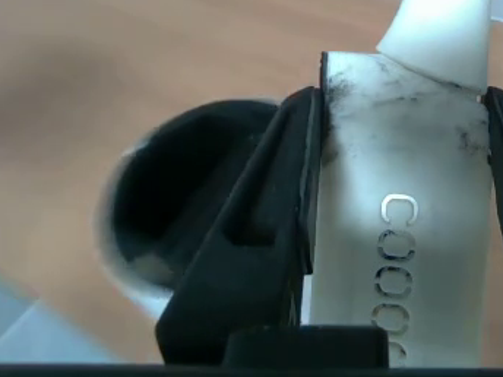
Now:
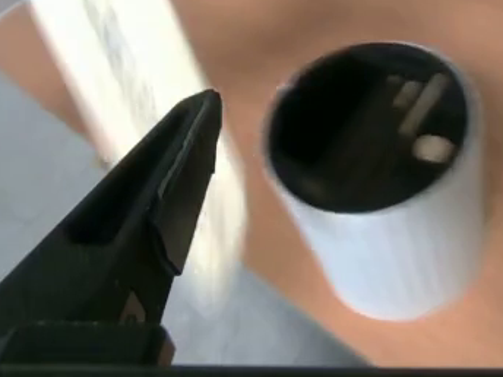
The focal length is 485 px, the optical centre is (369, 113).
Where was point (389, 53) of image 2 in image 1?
[256, 110]
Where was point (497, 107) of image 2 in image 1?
hidden
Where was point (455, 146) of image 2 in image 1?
hidden
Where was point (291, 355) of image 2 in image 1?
out of view
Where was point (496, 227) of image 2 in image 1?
hidden
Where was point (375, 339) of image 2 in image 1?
out of view
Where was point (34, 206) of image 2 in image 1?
out of view
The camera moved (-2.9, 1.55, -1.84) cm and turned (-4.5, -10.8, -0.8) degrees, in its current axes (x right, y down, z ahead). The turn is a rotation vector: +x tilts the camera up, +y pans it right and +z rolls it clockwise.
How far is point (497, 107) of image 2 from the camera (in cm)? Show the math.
In image 1: hidden, so can't triangulate
Depth ≈ 56.8 cm
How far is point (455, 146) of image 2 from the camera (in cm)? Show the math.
In image 1: hidden, so can't triangulate
Depth ≈ 30.7 cm
